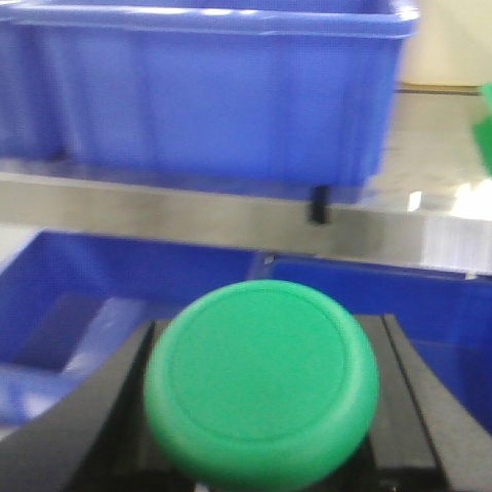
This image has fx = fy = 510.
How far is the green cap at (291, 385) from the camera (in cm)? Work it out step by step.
Actual size ≈ 3.8 cm
Edges: (145, 385), (377, 385)
Size in pixels = 377 - 145 = 232 px
Distance = focal length × actual size / size in pixels = 510 × 3.8 / 232 = 8.4 cm
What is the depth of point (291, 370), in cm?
8.3
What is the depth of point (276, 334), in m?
0.090
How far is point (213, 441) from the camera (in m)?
0.075
